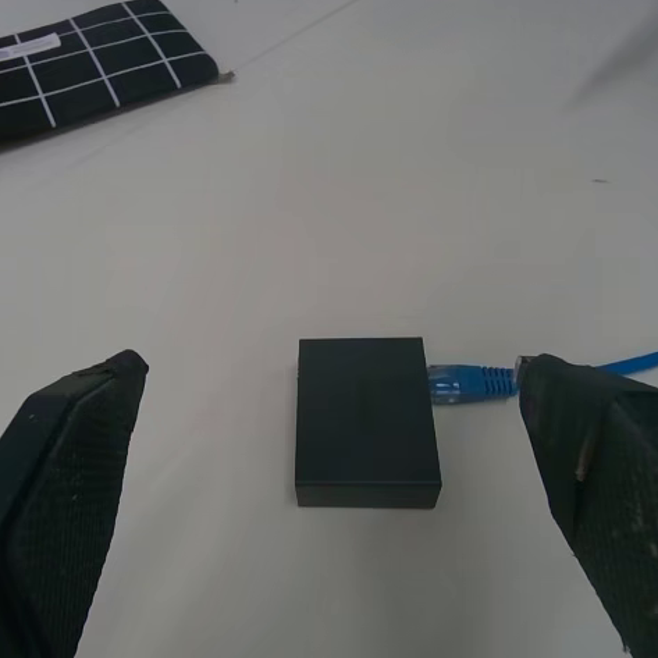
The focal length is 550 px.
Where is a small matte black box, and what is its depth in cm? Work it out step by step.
Position in the image: (369, 422)
Edge pixels: (368, 338), (368, 507)
Size in the image = 507 - 338 = 169 px
Actual size: about 5.7 cm
Depth = focal length * actual size / size in the image = 550 * 5.7 / 169 = 18.6 cm
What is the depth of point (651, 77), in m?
0.32
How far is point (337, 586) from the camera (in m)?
0.17
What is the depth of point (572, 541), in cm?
8.1
